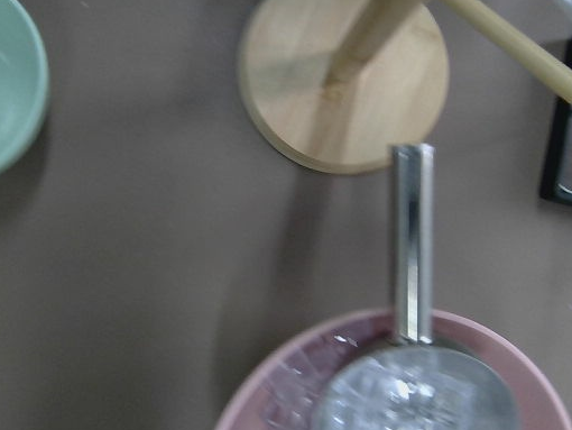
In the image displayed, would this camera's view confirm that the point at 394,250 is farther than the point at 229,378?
No

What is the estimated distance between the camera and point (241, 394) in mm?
251

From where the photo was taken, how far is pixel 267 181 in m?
0.361

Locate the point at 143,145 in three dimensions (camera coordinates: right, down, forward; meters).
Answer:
(-0.097, -0.047, 0.349)

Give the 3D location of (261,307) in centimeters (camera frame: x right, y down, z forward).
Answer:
(-1.6, 6.3, 35.2)

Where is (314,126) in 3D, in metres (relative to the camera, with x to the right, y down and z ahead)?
(0.019, -0.061, 0.358)

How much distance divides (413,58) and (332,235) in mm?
139

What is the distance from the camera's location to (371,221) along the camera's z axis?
370 mm

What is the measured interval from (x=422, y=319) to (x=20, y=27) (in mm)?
274

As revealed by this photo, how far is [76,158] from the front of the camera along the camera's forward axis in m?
0.341

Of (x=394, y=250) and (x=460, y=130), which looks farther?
(x=460, y=130)

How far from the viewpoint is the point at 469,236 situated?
38.1 centimetres

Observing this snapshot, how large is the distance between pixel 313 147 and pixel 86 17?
0.179 meters

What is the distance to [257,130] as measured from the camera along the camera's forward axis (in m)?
0.363

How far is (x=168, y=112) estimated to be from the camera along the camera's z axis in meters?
0.354

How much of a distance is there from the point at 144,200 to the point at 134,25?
122mm

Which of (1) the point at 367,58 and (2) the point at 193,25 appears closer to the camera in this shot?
(1) the point at 367,58

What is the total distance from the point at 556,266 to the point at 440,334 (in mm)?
170

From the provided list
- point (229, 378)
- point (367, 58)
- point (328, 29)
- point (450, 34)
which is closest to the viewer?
point (367, 58)

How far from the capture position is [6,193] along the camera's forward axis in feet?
1.089

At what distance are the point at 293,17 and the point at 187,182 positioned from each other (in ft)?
0.447

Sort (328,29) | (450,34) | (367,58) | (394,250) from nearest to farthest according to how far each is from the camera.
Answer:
(394,250), (367,58), (328,29), (450,34)

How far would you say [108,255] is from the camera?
13.34 inches
